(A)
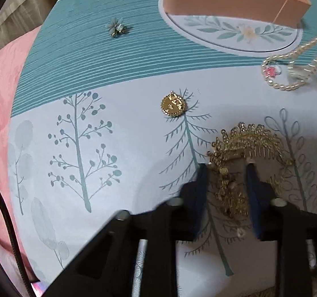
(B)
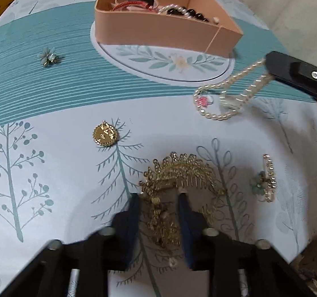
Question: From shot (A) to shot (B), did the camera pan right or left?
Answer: right

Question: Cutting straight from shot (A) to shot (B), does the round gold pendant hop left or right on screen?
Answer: left

